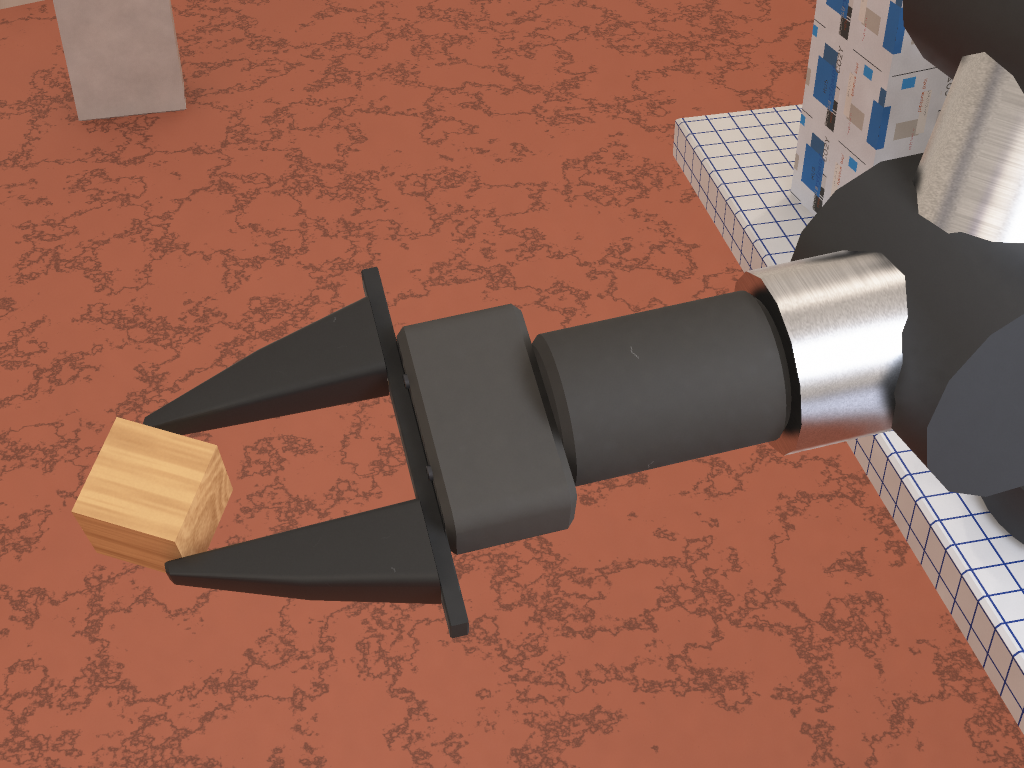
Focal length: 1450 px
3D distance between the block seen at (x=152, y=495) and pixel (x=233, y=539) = 1.43 metres
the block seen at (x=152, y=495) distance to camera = 0.45 metres
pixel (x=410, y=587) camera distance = 0.45 metres
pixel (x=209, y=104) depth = 2.74 metres
